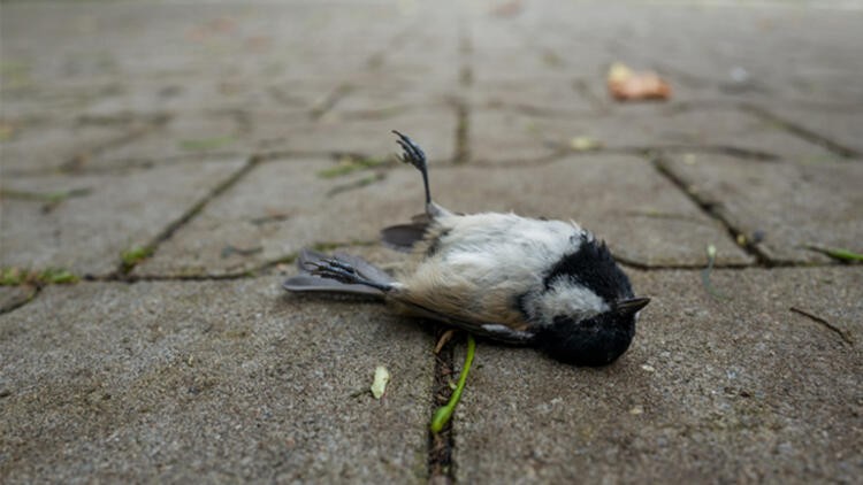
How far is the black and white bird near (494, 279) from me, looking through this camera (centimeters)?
22.4 centimeters
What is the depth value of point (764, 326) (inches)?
9.4 inches
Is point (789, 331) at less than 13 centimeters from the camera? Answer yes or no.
no
